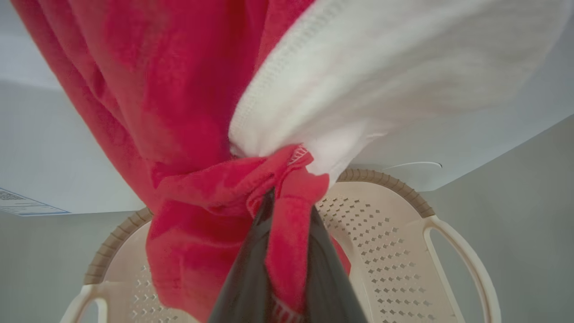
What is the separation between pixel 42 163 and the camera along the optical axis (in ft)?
0.629

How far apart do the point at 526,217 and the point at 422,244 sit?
0.420 meters

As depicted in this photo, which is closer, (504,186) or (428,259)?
(428,259)

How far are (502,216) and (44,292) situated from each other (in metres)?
0.745

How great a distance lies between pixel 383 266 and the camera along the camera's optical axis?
0.797 feet

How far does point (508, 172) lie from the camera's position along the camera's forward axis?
1.490ft

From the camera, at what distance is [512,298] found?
0.344 m

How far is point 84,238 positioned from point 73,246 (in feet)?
0.053

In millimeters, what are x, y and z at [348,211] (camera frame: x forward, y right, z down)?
(266, 76, 45)

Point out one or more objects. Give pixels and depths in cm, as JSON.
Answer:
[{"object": "basket", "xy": [403, 224], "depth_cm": 21.5}]

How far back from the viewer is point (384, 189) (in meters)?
0.220

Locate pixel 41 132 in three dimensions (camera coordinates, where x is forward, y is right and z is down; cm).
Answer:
(15.3, -18.1, -3.2)

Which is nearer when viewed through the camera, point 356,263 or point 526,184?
point 356,263

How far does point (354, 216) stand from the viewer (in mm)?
260

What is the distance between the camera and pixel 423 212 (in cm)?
19.7

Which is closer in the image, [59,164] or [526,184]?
[59,164]

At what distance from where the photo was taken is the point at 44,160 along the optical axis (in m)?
0.188

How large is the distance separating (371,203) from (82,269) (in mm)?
373
